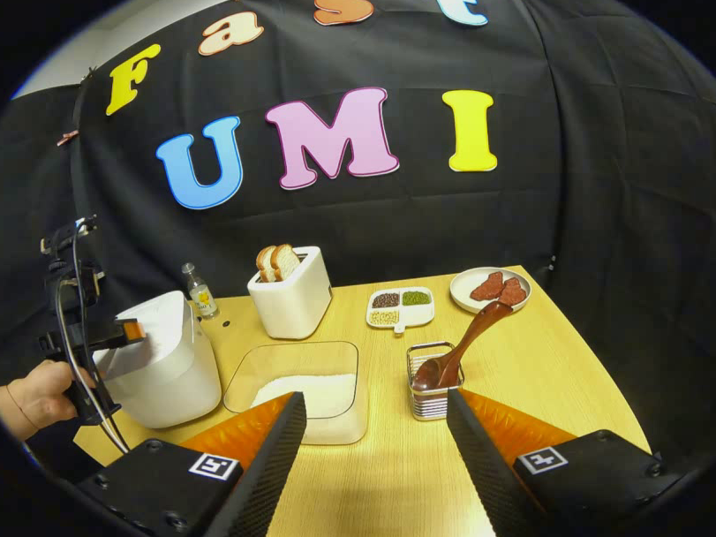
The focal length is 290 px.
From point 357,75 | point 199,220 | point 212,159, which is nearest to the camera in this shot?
point 357,75

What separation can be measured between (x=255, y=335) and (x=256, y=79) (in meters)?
0.823

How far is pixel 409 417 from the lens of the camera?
377mm

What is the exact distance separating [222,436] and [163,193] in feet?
3.154

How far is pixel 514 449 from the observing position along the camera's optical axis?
0.070 metres

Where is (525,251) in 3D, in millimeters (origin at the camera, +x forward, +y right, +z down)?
(860, 583, -70)

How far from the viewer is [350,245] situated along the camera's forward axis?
2.821ft

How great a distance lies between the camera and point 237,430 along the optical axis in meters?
0.093

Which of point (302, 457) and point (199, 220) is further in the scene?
point (199, 220)

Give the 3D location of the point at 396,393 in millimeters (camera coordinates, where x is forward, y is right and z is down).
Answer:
(431, 64, 239)

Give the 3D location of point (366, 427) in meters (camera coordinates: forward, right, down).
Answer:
(0.372, 0.011, 0.278)

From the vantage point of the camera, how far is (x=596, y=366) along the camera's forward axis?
338mm

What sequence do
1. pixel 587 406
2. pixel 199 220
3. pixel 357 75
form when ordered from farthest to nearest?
pixel 199 220 > pixel 357 75 > pixel 587 406

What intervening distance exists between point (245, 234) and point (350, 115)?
0.515 m

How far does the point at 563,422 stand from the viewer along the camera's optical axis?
0.897ft

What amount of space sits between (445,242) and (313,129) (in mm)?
553

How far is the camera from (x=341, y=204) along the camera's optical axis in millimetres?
802

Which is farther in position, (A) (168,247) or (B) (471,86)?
(A) (168,247)

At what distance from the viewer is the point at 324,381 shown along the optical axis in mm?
471

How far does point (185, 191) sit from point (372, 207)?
60.7 centimetres

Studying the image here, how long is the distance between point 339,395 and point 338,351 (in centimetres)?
9.1

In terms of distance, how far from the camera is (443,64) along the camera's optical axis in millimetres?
589
